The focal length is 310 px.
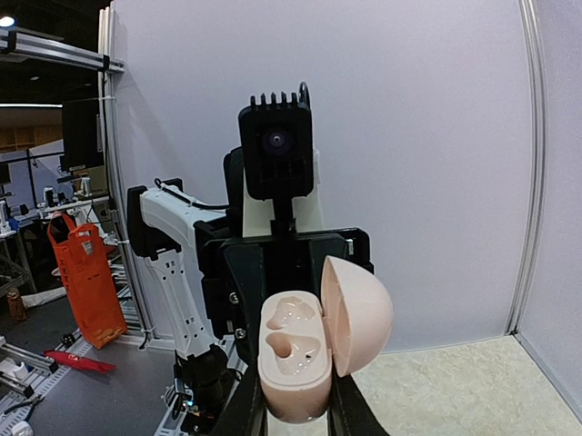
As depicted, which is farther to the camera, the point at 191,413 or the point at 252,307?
the point at 191,413

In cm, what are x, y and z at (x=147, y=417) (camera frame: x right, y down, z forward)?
(-29.6, 41.0, 49.7)

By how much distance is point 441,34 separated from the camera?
1.758 feet

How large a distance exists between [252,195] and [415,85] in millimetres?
564

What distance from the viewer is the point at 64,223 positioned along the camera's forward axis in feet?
2.498

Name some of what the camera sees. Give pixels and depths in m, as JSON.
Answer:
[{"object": "case", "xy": [293, 351], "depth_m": 0.080}]

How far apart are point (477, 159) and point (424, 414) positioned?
0.546 metres

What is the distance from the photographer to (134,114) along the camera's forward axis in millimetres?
645

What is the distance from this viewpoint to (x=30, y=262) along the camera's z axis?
263.3cm

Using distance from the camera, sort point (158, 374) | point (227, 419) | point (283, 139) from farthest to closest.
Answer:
1. point (158, 374)
2. point (283, 139)
3. point (227, 419)

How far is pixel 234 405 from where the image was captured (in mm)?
67

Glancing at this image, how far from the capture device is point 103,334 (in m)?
0.724

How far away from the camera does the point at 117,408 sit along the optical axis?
51.0cm

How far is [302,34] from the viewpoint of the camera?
569 mm

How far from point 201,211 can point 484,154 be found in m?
0.601

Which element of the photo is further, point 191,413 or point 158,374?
point 158,374

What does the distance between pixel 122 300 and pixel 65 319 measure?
1.909 meters

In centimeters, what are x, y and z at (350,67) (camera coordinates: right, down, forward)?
(11.9, -30.7, 57.9)
